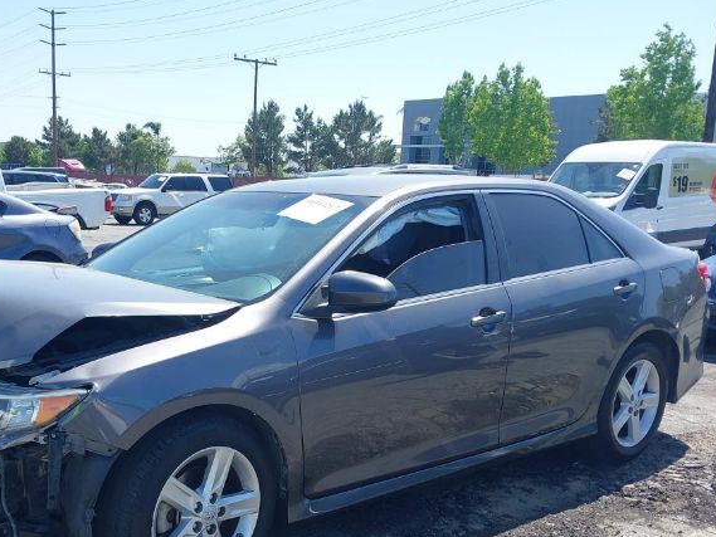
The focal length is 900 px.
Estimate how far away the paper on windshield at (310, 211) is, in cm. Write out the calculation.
Edges: (277, 215), (352, 202)
Physical size ≈ 37.8 cm
Size in the image = √((352 - 277)² + (215 - 202)²) = 76 px
Distance from the camera = focal length × physical size / size in the image = 900 × 37.8 / 76 = 447.6 cm
